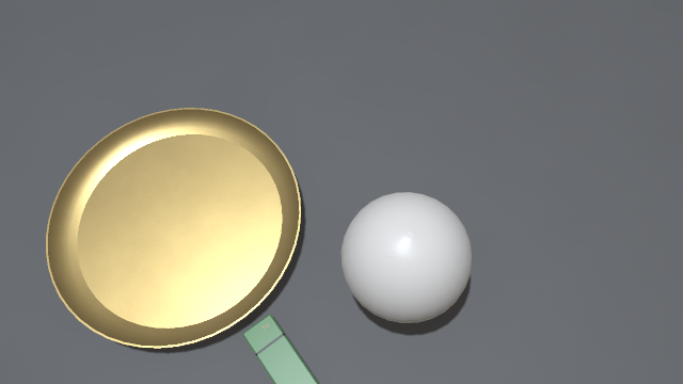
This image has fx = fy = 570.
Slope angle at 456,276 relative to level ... 56°
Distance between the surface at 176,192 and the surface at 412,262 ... 6 inches
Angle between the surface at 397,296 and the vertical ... 39°
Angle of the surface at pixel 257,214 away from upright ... 90°
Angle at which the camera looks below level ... 66°
